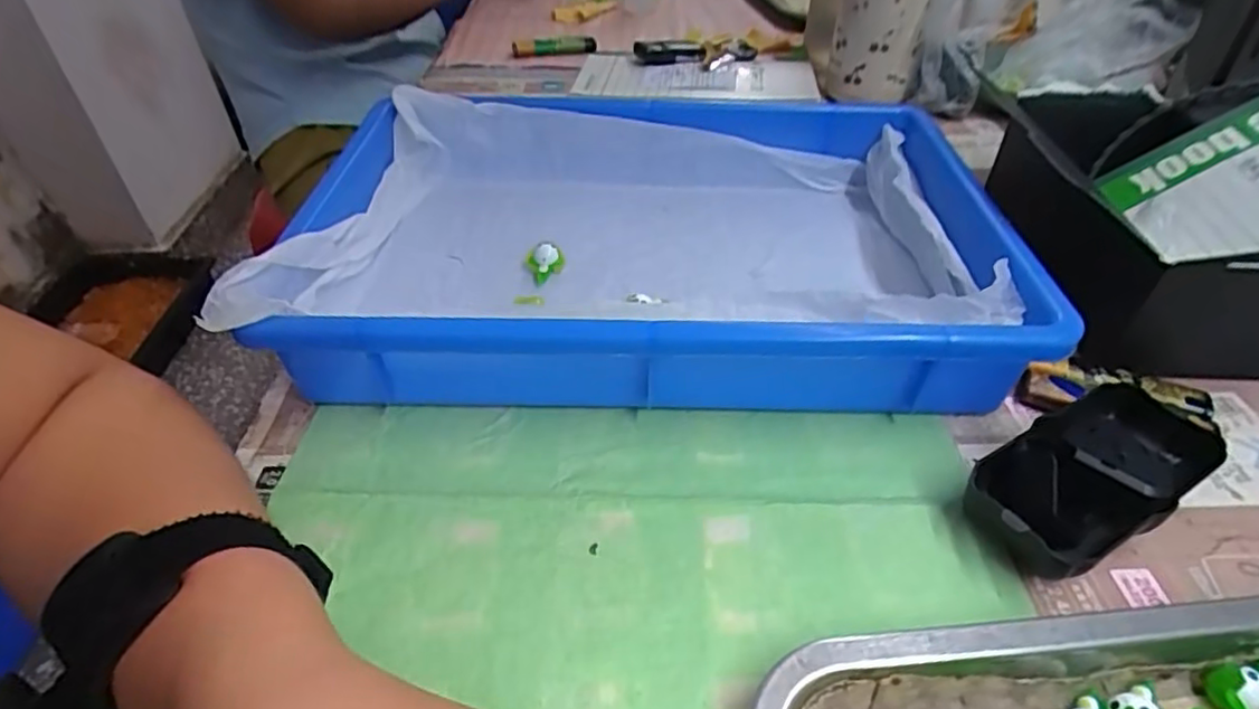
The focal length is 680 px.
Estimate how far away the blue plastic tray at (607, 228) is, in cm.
38.8
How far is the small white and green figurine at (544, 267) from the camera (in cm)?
40.2
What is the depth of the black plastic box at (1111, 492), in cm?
27.4
